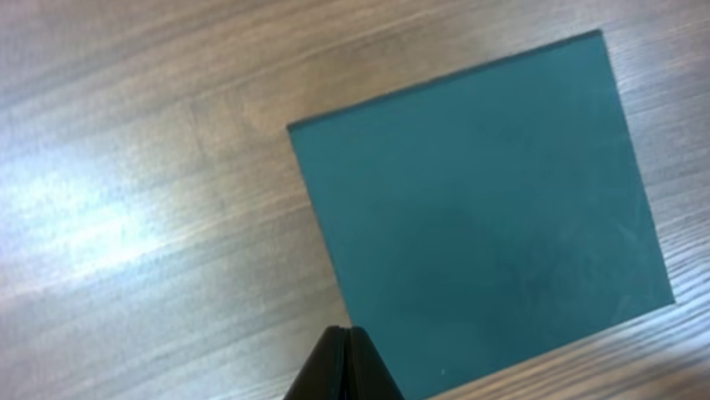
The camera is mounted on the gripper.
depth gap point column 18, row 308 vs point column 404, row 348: 5 cm
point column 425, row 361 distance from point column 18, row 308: 30 cm
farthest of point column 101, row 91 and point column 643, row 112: point column 643, row 112
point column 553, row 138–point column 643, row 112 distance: 16 cm
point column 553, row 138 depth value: 24 cm
